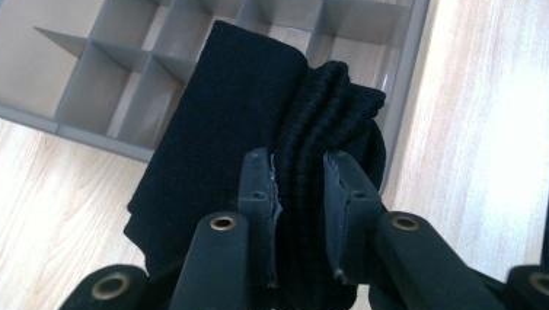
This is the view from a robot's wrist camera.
What's the z-distance of the folded black sock seen at [261, 118] from the camera?
Answer:
10.5 cm
What distance separates the folded black sock seen at [261, 118] from pixel [530, 185]?
Answer:
24.0 cm
Which one is farther, camera-wise: pixel [407, 66] or pixel [15, 197]?
Answer:
pixel [15, 197]
